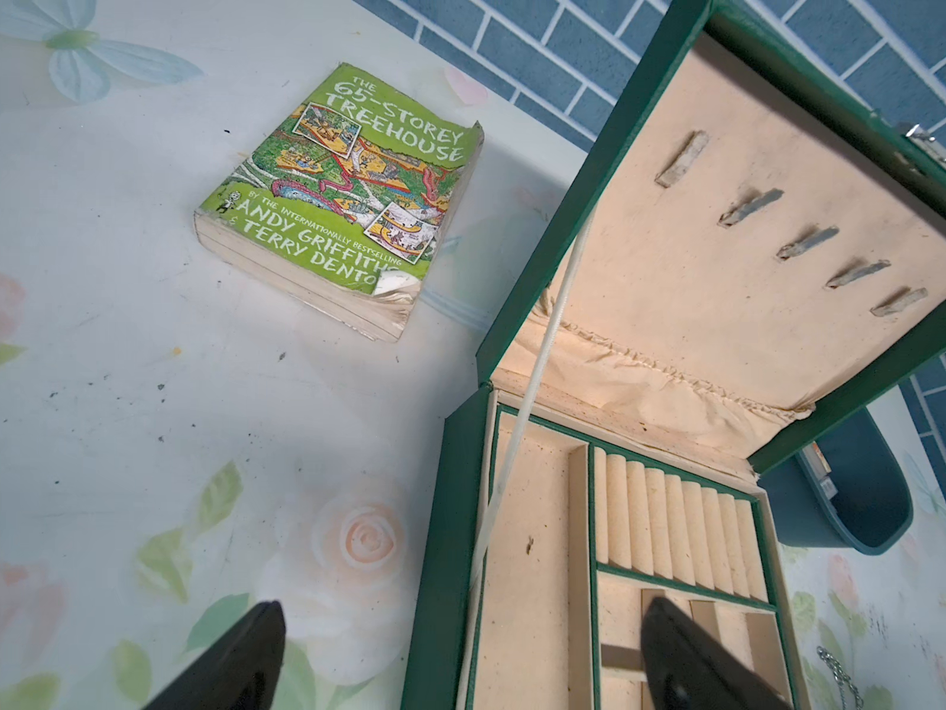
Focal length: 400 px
Query: How far off are the gripper fingertips from the green book?
Result: Something like 23.6 cm.
